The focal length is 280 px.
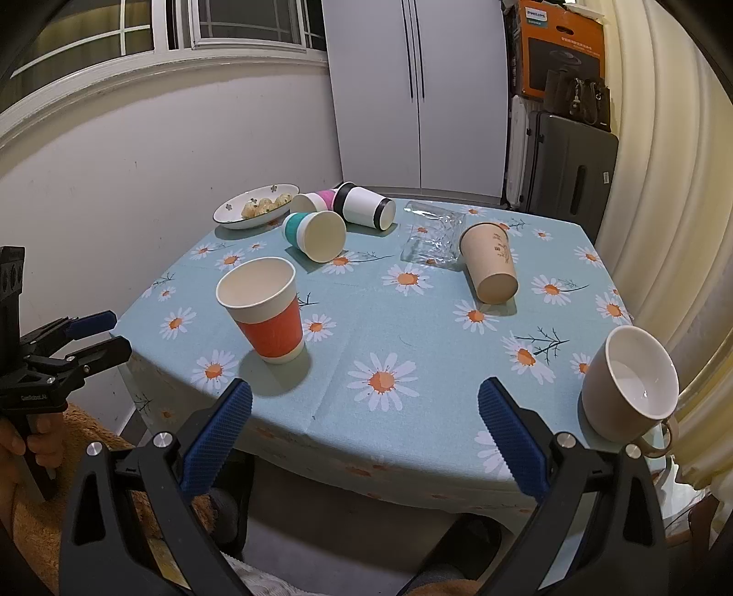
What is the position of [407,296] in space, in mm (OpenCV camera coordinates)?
(55, -10, 339)

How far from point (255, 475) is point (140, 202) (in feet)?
2.552

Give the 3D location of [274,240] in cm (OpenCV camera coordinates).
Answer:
(-16.2, -11.9, 48.7)

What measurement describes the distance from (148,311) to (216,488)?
39.4 centimetres

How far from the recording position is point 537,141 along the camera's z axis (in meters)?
0.864

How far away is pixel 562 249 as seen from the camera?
387 millimetres

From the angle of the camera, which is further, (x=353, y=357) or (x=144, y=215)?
(x=144, y=215)

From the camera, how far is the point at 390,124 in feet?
4.465

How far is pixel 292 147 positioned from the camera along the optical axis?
117.8cm

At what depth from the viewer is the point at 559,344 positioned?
256mm

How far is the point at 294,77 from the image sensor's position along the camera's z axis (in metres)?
1.013

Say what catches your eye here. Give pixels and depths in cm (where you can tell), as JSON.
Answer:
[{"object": "blue daisy cloth", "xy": [412, 330], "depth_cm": 29.8}, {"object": "black-and-white cup", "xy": [364, 206], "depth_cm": 44.0}, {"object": "clear glass", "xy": [431, 239]}, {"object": "beige paper cup", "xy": [490, 264], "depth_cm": 28.9}, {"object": "pink cup", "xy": [316, 200], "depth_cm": 44.3}, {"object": "beige mug", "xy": [630, 385]}]

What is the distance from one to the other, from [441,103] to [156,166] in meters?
1.372

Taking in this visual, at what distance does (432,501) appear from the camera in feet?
0.749

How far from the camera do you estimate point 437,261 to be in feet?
1.276

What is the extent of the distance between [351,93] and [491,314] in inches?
62.39

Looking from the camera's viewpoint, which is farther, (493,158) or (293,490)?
(493,158)

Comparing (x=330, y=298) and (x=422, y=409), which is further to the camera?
(x=330, y=298)
